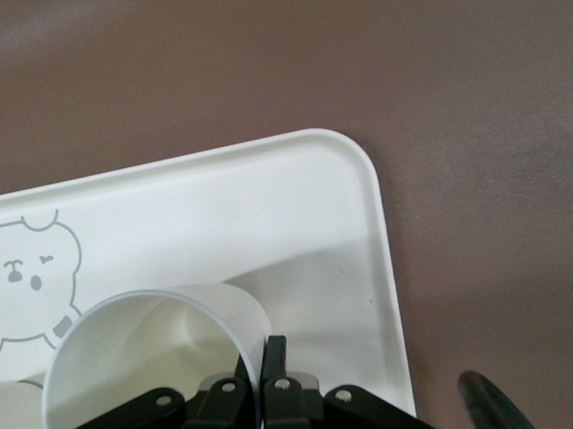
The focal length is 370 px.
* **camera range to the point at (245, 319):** 158 millimetres.
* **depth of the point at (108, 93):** 234 millimetres.
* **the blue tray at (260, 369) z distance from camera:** Blue tray not found.
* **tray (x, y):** (296, 210)
